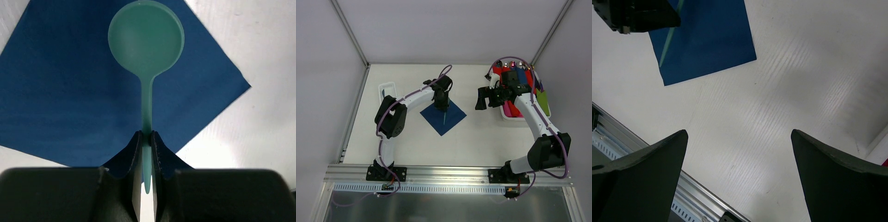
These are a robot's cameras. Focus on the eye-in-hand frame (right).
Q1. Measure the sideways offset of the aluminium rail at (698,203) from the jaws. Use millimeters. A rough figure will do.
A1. left 97

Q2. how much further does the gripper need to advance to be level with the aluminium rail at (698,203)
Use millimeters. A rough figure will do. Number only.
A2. 22

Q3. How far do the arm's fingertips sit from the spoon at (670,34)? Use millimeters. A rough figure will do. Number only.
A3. 278

